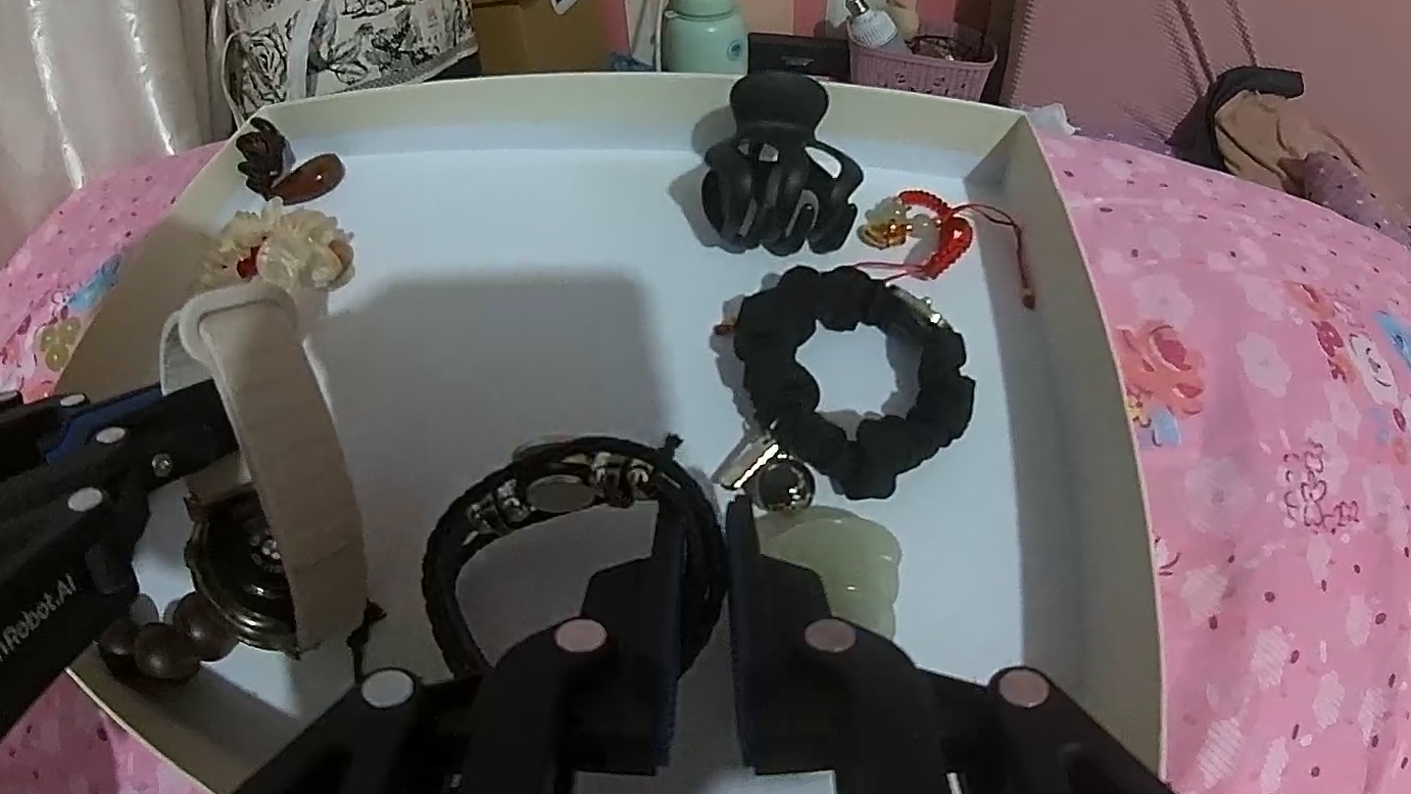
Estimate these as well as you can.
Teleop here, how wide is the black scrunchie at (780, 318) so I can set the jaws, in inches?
around 2.5 in

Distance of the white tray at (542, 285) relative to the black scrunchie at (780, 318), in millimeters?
around 78 mm

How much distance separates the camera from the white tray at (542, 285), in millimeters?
around 194 mm

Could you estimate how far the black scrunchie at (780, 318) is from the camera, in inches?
around 6.4 in

